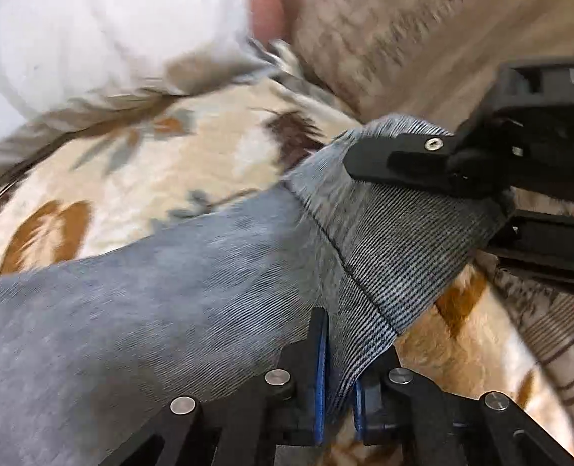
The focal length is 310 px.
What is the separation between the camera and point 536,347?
0.609 ft

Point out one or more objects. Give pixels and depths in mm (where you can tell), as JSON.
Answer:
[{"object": "white pillow", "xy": [79, 19]}, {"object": "striped cushion", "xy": [432, 19], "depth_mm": 266}, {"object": "floral blanket", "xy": [129, 175], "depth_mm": 292}, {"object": "grey pants", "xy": [155, 305], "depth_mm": 163}]

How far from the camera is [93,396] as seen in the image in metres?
0.137

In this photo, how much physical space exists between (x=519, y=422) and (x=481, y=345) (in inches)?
7.04

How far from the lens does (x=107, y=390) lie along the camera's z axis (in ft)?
0.456

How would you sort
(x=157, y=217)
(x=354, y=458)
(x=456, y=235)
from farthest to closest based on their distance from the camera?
(x=157, y=217) > (x=354, y=458) > (x=456, y=235)

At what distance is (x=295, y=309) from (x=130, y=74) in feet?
0.992

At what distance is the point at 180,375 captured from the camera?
0.441 ft

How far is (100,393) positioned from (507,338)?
287 mm

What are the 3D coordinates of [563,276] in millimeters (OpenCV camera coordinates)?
(93, 15, 75)

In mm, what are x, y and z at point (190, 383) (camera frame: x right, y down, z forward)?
(-47, 69, 130)

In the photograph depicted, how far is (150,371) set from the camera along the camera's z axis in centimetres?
14.0

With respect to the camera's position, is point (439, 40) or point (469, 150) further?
point (439, 40)

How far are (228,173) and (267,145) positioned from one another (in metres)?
0.055

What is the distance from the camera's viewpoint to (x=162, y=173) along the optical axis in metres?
0.292

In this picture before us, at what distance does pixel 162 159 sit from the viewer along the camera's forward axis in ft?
0.999

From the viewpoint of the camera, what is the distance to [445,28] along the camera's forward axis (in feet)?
0.837

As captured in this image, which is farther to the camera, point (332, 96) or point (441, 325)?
point (332, 96)
